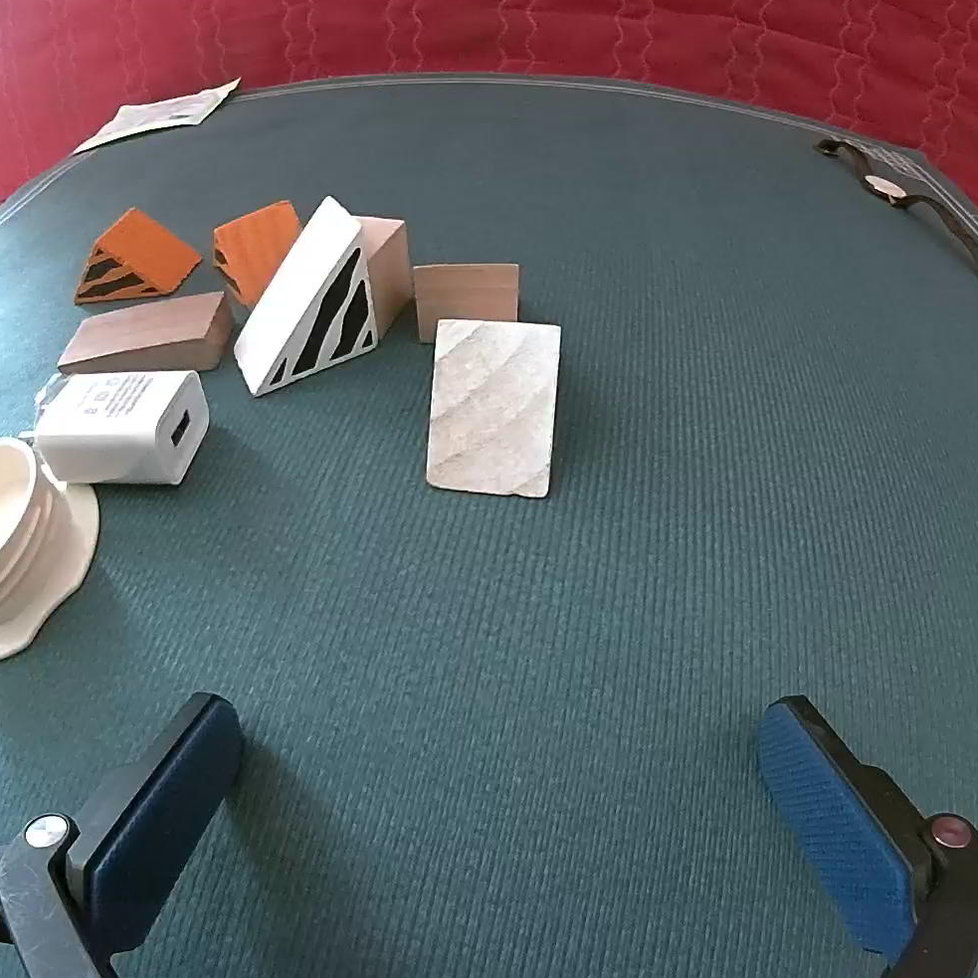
### If the robot finishes with the flat white block at (495, 408) and moves on to the white charger, is its sideways motion in the image to the right or left?
A: left
B: right
A

### Which side of the white charger, right or left in the image, would need padding to protect it from a sideways knock against the flat white block at (495, 408)?
A: left
B: right
B

### To close the gap between the brown block at (146, 343) and the white striped wedge by moving only the white striped wedge, which way should the arm slide it in the image, right or left?
A: right
B: left
B

### For a person standing opposite the camera and facing it, which side of the white striped wedge is the brown block at (146, 343) on from their point of view, right or left?
A: right
B: left
A

